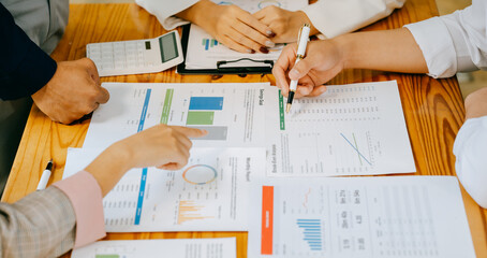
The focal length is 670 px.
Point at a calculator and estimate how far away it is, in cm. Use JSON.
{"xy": [136, 55], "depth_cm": 115.2}
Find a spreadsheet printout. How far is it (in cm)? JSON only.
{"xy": [181, 191], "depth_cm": 96.4}
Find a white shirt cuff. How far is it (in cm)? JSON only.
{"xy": [436, 46], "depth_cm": 107.7}
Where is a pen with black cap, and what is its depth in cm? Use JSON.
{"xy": [298, 57], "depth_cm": 105.9}
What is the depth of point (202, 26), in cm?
119.5
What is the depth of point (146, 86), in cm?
111.4
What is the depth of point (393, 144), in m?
1.001
